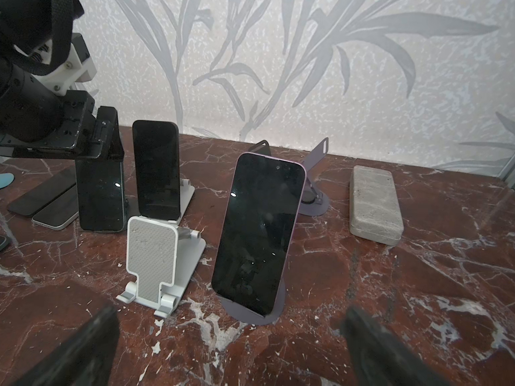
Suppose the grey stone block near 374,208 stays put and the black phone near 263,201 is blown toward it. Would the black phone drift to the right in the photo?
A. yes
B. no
A. yes
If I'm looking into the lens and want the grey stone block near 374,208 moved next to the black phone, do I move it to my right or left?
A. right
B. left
A. right
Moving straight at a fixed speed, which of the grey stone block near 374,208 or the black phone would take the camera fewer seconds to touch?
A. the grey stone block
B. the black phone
B. the black phone
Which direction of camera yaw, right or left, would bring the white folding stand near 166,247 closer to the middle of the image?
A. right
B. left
B. left
